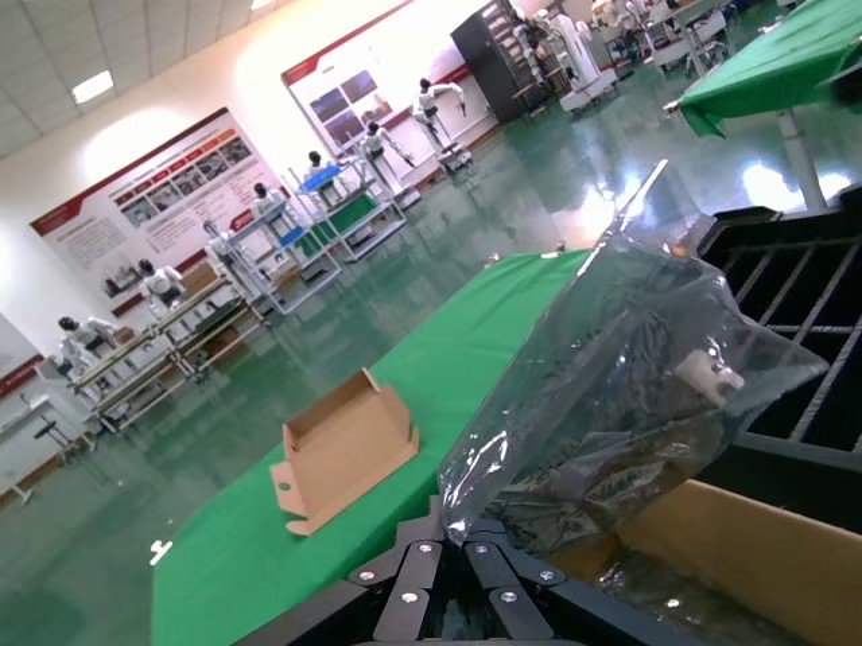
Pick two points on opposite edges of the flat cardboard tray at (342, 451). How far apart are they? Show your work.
Physical size: about 29.7 cm
Edge pixels: (276, 496), (401, 400)
Size in the image = sqrt((401 - 276)^2 + (496 - 400)^2) = 158 px
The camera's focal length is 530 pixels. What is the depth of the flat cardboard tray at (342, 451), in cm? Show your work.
Distance = focal length * physical size / size in the image = 530 * 29.7 / 158 = 99.6 cm
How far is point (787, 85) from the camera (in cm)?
149.7
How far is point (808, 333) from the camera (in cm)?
44.7
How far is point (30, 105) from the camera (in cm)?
634.9
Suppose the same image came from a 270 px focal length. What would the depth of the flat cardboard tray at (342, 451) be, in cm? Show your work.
Distance = focal length * physical size / size in the image = 270 * 29.7 / 158 = 50.8 cm
